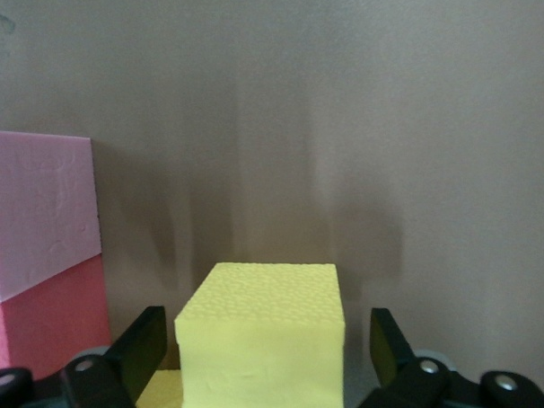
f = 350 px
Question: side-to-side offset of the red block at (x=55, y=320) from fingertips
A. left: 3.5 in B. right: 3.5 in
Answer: A.

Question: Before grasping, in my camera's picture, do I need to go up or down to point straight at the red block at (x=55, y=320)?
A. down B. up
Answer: B.

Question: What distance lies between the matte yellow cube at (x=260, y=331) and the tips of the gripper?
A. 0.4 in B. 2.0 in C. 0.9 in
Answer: B.

